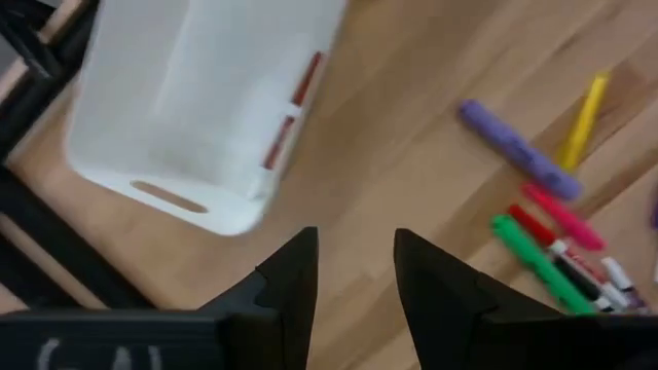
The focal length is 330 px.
Query: How much does the purple marker @ <556, 180> measure along its longest side in inches?
Result: 4.8
Query: At what distance from the camera does the pink marker @ <574, 226> appear in inches?
Result: 11.2
Query: What's the grasp width for the purple marker @ <556, 180> in inches?
Result: 0.8
